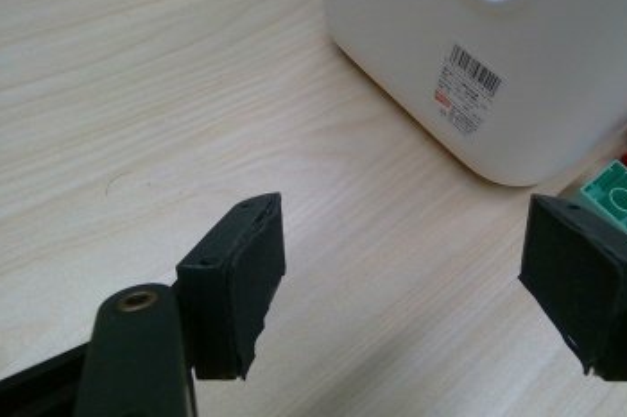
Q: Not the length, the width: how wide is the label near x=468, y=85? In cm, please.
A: 2.6 centimetres
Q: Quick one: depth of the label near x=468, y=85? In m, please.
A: 0.156 metres
